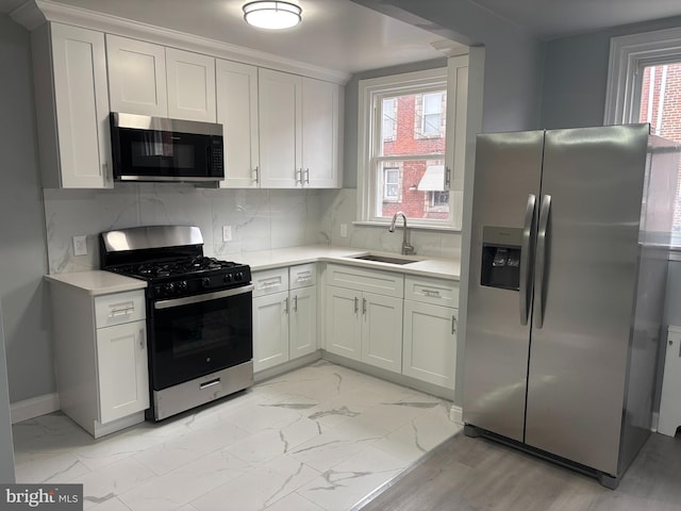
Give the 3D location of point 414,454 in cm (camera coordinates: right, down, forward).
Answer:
(40, 109, 271)

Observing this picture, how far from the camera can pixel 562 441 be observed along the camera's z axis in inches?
101

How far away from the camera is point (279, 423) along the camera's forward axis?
3035 mm

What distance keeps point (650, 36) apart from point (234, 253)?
3.17 meters

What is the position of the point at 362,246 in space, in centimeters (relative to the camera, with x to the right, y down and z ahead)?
(20, -8, 443)

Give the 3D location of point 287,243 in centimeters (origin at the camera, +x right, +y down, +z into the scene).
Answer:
(-47, -11, 445)

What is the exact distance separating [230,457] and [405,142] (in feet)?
9.14

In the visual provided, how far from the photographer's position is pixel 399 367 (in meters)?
3.55

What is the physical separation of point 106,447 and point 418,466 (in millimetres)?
1712

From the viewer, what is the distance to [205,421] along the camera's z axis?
10.1ft

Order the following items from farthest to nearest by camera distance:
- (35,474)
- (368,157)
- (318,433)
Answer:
(368,157) → (318,433) → (35,474)

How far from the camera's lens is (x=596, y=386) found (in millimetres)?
2426

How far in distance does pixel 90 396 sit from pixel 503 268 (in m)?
2.43

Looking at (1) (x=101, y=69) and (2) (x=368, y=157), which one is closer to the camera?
(1) (x=101, y=69)

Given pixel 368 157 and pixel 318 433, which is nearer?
pixel 318 433

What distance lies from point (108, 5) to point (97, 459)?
2407 millimetres

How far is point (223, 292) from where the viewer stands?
3.21m

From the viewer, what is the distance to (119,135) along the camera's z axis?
291 cm

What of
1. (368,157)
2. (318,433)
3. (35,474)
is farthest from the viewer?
(368,157)

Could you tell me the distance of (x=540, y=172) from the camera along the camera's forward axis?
8.20ft

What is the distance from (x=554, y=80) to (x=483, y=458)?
243 centimetres

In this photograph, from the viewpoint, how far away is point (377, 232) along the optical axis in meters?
4.31

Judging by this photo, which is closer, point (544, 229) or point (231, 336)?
point (544, 229)
